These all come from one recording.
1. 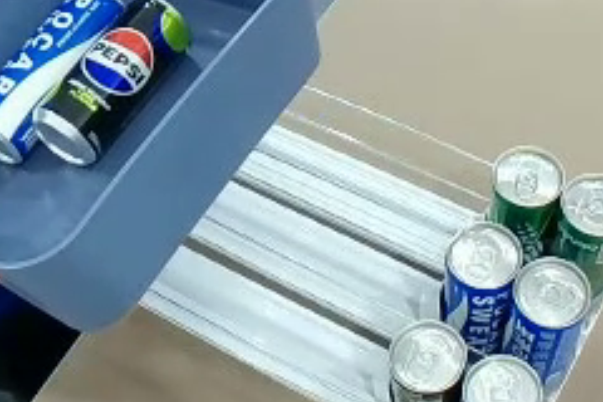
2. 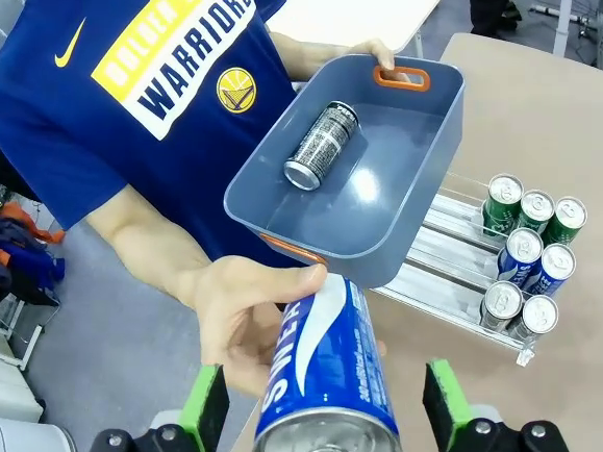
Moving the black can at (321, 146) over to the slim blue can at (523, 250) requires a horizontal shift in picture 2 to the right.
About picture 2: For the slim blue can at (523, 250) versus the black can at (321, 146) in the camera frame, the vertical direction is down.
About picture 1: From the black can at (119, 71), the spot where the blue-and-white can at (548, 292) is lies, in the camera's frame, 28 centimeters right, 14 centimeters down and 2 centimeters forward.
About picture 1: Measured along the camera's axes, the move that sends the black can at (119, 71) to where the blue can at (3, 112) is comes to 8 centimeters left, 2 centimeters down and 0 centimeters forward.
